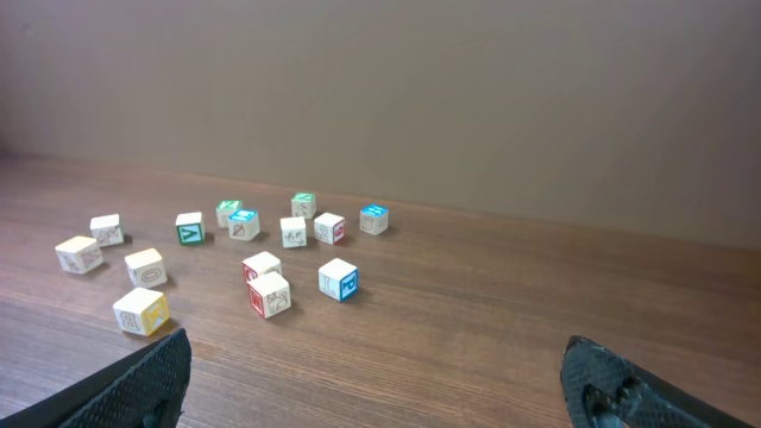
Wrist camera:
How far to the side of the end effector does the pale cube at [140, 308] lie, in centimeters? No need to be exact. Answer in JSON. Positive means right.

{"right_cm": -21}

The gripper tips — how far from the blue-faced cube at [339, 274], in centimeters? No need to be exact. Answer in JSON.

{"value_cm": 31}

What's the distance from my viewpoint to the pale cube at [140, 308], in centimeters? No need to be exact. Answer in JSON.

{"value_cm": 34}

